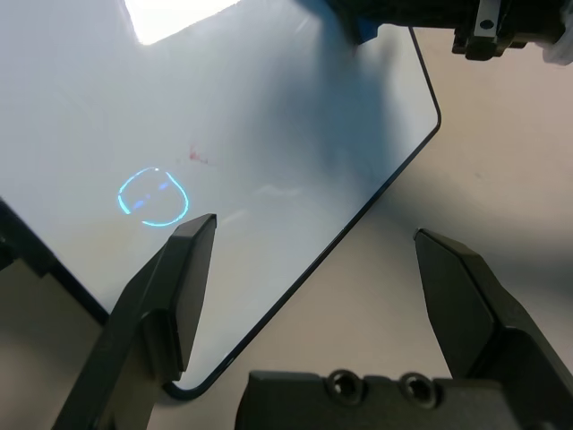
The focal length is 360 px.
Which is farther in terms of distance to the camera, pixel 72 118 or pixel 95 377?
pixel 72 118

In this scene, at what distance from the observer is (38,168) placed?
0.454ft

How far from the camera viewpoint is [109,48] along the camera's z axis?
153mm

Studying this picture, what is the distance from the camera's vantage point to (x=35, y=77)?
0.137 metres

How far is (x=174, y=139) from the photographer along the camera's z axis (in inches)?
6.95

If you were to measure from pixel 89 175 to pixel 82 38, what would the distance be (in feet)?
0.187

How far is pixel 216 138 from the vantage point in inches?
7.60

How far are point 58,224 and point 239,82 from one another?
118mm

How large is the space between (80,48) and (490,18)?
20.9cm

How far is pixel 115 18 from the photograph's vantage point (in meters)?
0.154

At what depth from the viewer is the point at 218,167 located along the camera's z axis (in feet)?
0.642

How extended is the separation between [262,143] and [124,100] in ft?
0.268

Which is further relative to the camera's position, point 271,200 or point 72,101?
point 271,200

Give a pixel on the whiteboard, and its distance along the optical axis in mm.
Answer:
(268,117), 217 mm

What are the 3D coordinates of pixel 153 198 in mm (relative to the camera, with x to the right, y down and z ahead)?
(-65, -9, 171)

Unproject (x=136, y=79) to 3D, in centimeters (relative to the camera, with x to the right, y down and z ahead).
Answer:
(-6.9, -6.4, 16.2)

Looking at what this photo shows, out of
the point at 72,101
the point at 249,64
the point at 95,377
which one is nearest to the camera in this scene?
the point at 95,377

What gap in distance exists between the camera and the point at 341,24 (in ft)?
0.836
